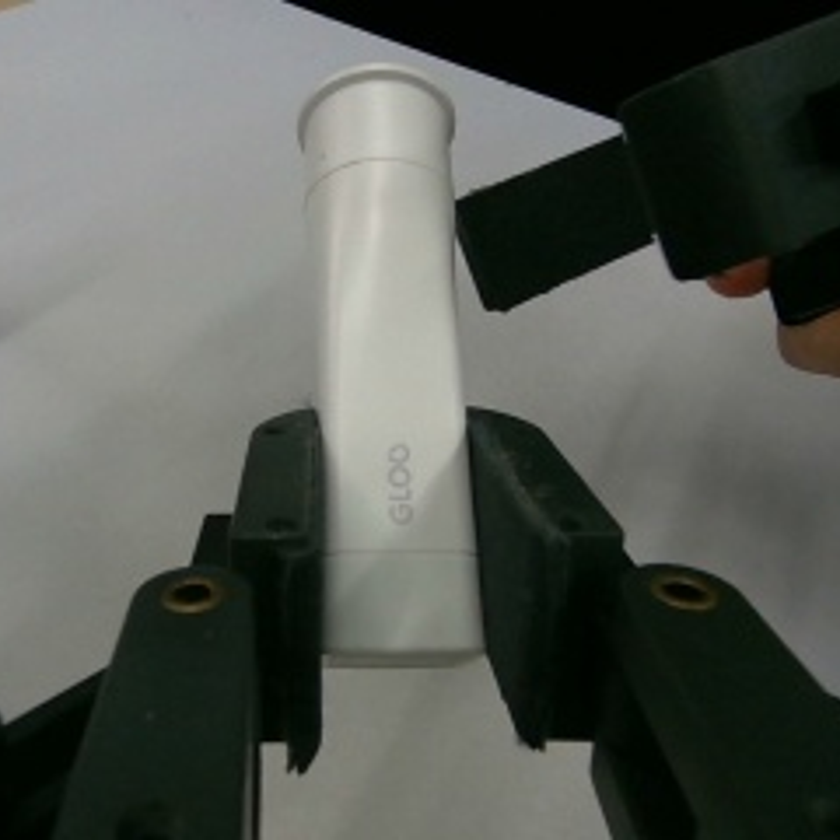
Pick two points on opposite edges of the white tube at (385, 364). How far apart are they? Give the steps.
True span ≈ 1.6 cm
Edge pixels: (318, 368), (458, 361)
Apparent span = √((458 - 318)² + (368 - 361)²) = 140 px
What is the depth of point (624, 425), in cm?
24.4
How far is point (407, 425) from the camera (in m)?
0.084
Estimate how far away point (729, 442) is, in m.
0.244
